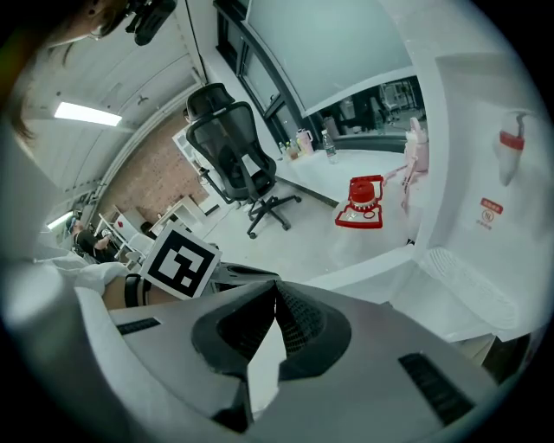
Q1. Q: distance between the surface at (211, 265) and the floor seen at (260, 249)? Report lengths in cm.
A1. 104.5

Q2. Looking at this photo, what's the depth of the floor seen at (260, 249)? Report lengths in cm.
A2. 113.6

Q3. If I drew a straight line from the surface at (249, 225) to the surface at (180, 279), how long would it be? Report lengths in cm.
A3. 148.9

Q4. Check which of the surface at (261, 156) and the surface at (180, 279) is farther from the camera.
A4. surface at (261, 156)

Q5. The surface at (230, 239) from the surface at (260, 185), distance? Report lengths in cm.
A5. 87.6

